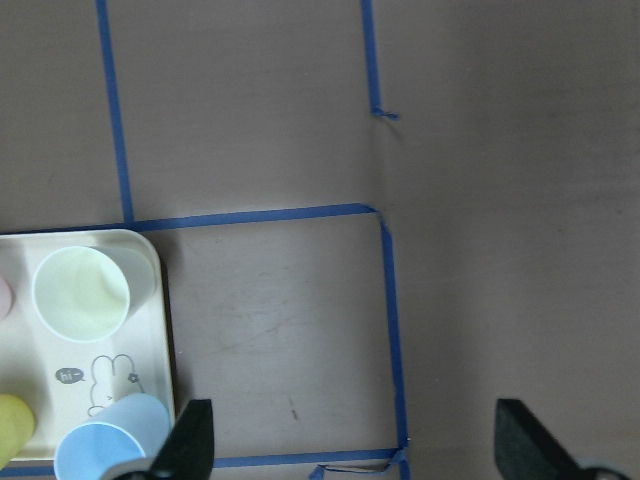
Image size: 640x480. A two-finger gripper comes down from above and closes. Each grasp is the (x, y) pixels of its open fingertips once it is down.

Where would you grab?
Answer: [[108, 266], [139, 245]]

